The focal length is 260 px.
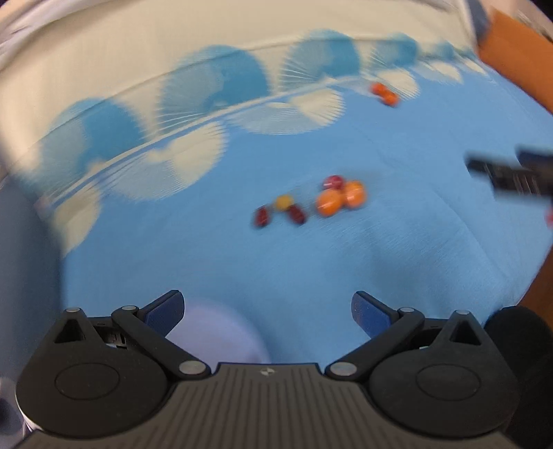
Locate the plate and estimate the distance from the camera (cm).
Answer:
(221,336), 28.4 cm

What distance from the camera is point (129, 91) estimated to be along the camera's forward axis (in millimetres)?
399

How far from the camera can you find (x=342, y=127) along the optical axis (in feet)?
1.59

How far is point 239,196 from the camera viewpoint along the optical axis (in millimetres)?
420

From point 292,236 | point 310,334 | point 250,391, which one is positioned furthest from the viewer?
point 292,236

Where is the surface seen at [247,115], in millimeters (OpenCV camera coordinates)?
(-49, -259, 536)

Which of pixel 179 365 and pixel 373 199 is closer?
pixel 179 365

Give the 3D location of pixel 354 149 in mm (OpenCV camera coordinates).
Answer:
(158, -153, 446)

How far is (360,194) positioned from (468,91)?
0.67 meters

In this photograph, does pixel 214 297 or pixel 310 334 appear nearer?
pixel 310 334

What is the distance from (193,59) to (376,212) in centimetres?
45.7

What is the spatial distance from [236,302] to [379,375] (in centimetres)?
28.2

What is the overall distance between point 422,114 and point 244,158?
43.9cm

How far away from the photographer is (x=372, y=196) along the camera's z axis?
38.3cm

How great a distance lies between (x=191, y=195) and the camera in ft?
1.43

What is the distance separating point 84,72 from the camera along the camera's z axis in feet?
1.06

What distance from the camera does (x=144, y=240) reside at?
395 mm

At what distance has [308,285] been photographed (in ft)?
1.05
